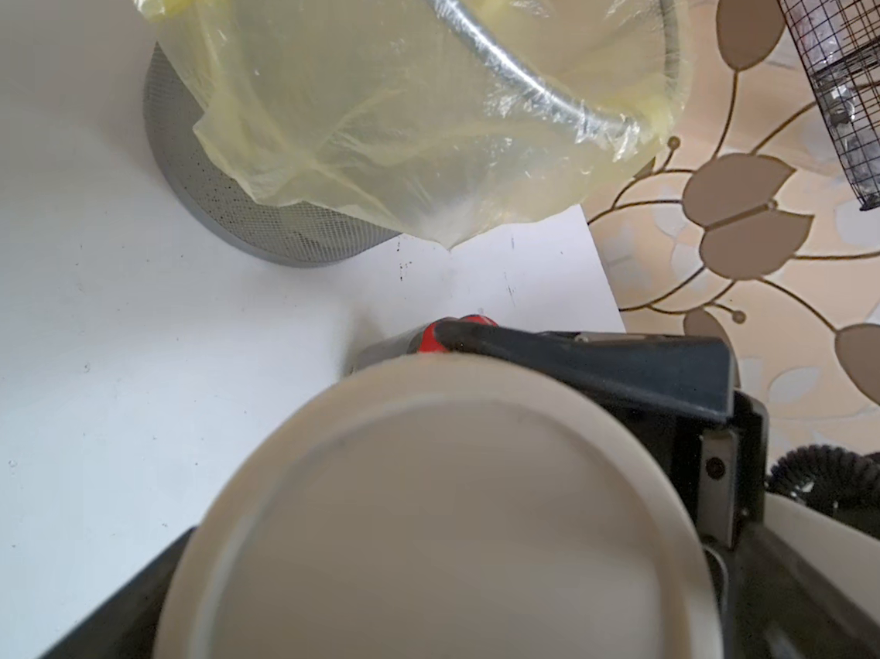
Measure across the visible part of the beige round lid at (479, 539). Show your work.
Physical span ≈ 7.2 cm
Opposite edges: (191, 539), (696, 539)
Apparent span = 696 - 191 = 505 px
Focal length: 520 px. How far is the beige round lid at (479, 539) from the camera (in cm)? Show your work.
Distance from the camera = focal length · physical span / apparent span = 520 · 7.2 / 505 = 7.4 cm
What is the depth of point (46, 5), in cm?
33.9
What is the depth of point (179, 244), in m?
0.353
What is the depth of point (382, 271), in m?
0.463
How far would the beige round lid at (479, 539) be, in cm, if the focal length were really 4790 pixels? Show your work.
Distance from the camera = focal length · physical span / apparent span = 4790 · 7.2 / 505 = 68.3 cm
